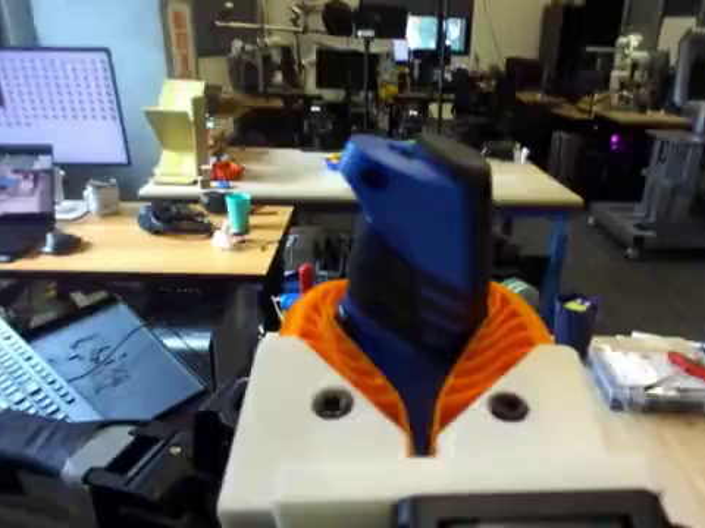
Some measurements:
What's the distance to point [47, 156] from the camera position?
about 1.80 meters

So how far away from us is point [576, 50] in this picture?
about 5.12 meters

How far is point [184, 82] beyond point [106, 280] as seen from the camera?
about 0.95 meters

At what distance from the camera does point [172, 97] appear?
about 2.46 meters

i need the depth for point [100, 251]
about 1.66 meters

